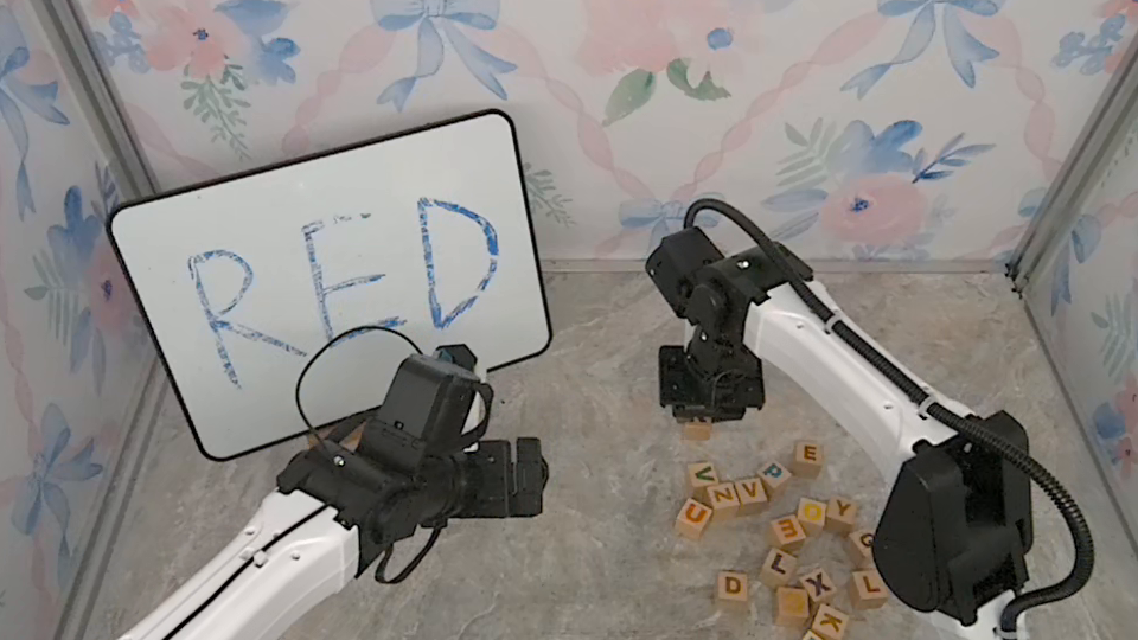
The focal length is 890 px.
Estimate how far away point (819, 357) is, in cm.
65.6
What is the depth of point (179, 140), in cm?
111.3
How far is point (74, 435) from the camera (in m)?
1.011
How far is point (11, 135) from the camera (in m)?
0.899
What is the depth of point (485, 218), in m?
0.981
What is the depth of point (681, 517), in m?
0.967
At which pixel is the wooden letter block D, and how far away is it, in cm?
(731, 583), 91.5 cm
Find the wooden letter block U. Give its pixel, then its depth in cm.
(692, 519), 96.1 cm
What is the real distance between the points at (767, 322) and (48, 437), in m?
0.780
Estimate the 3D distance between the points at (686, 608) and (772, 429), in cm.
25.7
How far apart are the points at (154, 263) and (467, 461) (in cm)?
38.9
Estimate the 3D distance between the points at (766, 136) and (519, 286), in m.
0.377
